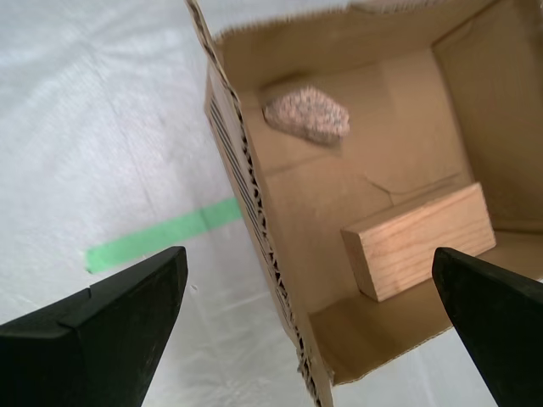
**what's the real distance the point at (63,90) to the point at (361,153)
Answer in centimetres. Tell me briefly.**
Just about 23.2 centimetres.

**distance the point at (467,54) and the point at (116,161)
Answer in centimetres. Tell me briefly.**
approx 29.6 centimetres

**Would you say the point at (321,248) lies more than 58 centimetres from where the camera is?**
no

